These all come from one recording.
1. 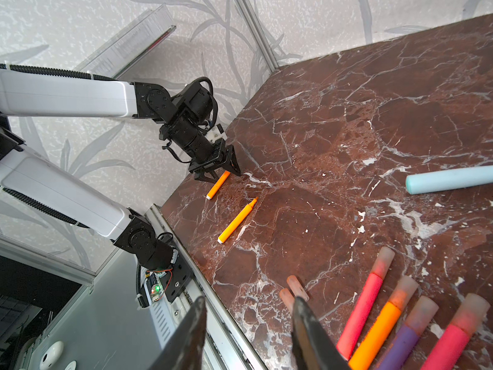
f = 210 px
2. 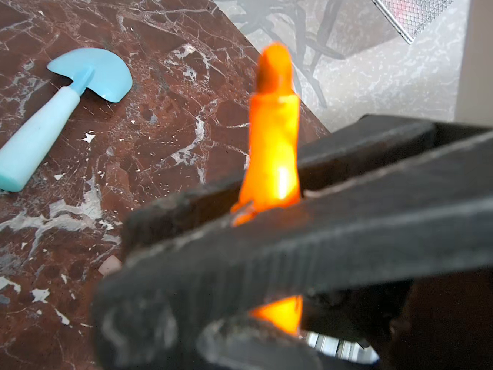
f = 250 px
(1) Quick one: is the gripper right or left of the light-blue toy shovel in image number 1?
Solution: left
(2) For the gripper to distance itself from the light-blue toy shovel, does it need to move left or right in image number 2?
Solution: right
